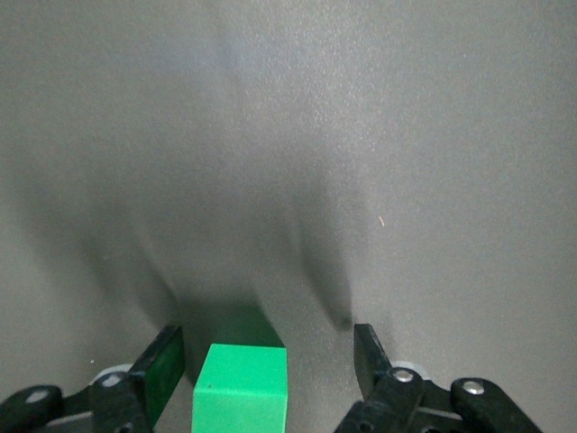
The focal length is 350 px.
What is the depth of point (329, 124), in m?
0.144
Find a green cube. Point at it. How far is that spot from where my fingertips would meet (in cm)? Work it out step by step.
Where the fingertips would meet: pixel (269, 352), depth ≈ 16.4 cm
Green cube: pixel (241, 388), depth ≈ 13.0 cm
Forward = object depth - fingertip depth = 13.0 - 16.4 = -3.4 cm
Right of the fingertips ≈ -0.8 cm
Down from the fingertips ≈ 0.1 cm
Total distance = √(forward² + right² + down²) = √((-3.4)² + (-0.8)² + 0.1²) = 3.5 cm
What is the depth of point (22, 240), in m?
0.147
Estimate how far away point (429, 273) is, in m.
0.156
